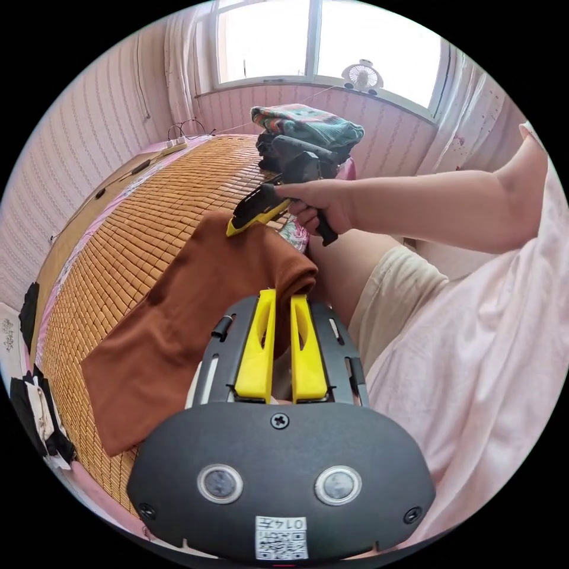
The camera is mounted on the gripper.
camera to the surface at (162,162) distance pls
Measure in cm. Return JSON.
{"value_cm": 67.7}
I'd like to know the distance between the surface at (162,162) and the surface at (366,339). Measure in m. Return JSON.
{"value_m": 1.331}
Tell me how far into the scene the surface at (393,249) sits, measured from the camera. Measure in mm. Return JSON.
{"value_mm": 244}
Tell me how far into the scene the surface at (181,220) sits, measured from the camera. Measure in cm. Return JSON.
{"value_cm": 41.5}
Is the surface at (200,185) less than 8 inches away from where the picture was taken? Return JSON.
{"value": false}
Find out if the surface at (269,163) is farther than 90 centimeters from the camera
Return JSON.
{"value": false}
